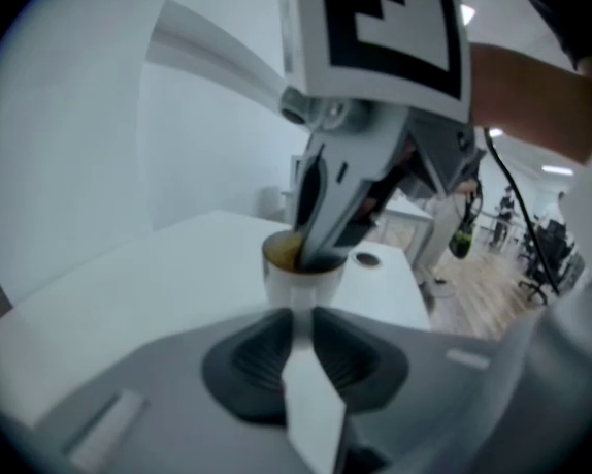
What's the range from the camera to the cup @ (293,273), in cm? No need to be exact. 11 cm
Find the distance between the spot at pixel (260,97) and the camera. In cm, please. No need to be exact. 77 cm
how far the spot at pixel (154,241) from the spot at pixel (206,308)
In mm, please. 268 mm
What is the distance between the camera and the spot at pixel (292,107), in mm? 88 mm
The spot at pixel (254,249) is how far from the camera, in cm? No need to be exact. 31 cm
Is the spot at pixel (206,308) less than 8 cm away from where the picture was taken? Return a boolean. false
